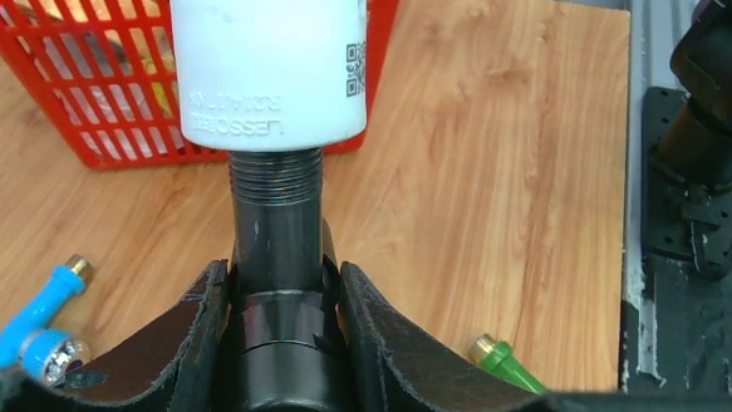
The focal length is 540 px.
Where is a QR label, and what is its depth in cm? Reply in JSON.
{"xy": [355, 49], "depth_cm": 9.7}
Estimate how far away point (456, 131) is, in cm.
51.0
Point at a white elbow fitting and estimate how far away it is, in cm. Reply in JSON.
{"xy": [270, 20], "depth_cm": 8.8}
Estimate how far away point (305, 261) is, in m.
0.116
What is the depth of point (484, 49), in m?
0.583
